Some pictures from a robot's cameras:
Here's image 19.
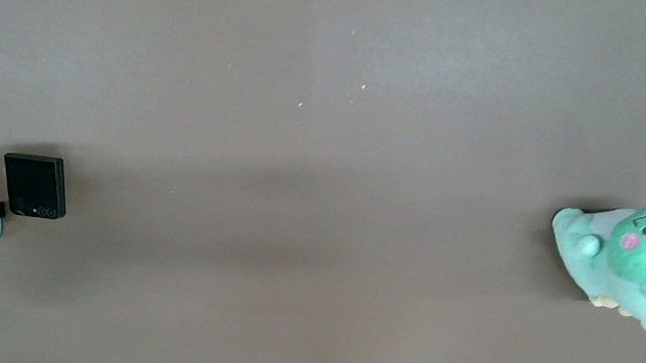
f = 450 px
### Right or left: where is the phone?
left

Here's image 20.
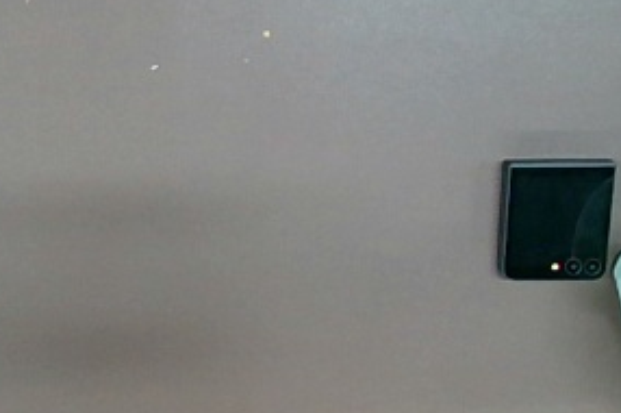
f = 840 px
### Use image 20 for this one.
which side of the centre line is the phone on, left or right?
right

